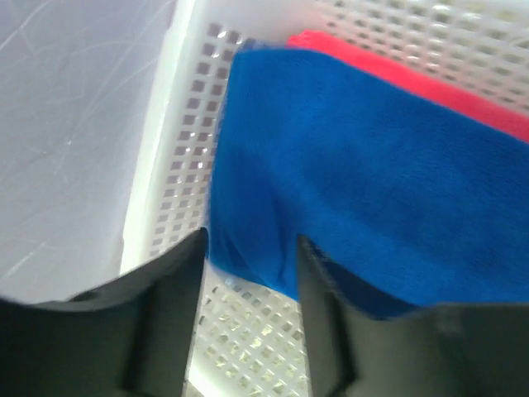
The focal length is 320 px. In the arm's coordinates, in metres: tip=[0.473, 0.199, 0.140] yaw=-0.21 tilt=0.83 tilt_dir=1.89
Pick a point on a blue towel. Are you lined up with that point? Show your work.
Blue towel: at (408, 190)
Going straight down, the gripper lands at: (297, 215)
Offset right in the image ≈ 0.060 m
Offset up in the image ≈ 0.020 m
Image right, in the arm's axes = (cos(yaw), sin(yaw)) = (cos(-0.21), sin(-0.21)) = (0.978, -0.208)
Image up, in the arm's axes = (-sin(yaw), cos(yaw)) = (0.208, 0.978)
Move = offset right * image right + offset up * image up = 0.060 * (0.978, -0.208) + 0.020 * (0.208, 0.978) = (0.063, 0.007) m
Goal = tip + move = (0.473, 0.199) + (0.063, 0.007) = (0.536, 0.206) m
Length of the move = sqrt(0.063^2 + 0.007^2) = 0.063 m
Lined up (within 0.02 m)? 0.063 >= 0.02, so no
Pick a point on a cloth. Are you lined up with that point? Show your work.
Cloth: at (471, 105)
Going straight down, the gripper lands at: (297, 215)
Offset right in the image ≈ 0.084 m
Offset up in the image ≈ 0.065 m
Image right, in the arm's axes = (cos(yaw), sin(yaw)) = (cos(-0.21), sin(-0.21)) = (0.978, -0.208)
Image up, in the arm's axes = (-sin(yaw), cos(yaw)) = (0.208, 0.978)
Move = offset right * image right + offset up * image up = 0.084 * (0.978, -0.208) + 0.065 * (0.208, 0.978) = (0.096, 0.046) m
Goal = tip + move = (0.473, 0.199) + (0.096, 0.046) = (0.569, 0.245) m
Length of the move = sqrt(0.096^2 + 0.046^2) = 0.106 m
Lined up (within 0.02 m)? 0.106 >= 0.02, so no
